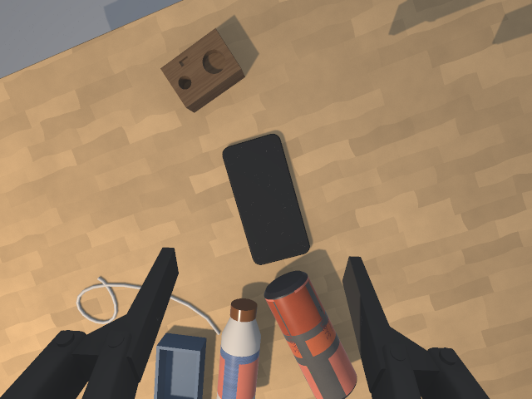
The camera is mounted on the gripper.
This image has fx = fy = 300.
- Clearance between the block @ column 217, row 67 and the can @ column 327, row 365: 213 mm
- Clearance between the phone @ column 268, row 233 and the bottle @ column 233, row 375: 42 mm
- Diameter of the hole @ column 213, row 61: 24 mm
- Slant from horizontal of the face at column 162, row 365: 87°
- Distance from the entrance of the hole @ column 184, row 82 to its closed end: 18 mm
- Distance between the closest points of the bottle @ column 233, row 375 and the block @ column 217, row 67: 219 mm
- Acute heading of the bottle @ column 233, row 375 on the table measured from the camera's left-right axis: 85°
